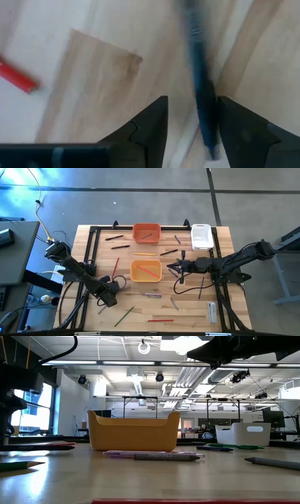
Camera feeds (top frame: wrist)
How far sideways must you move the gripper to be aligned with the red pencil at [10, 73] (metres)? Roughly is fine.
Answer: left 0.10 meters
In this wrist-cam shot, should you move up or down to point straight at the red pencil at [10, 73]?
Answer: up
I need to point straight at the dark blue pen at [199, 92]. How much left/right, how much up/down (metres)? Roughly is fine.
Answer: right 0.00 meters; up 0.01 meters
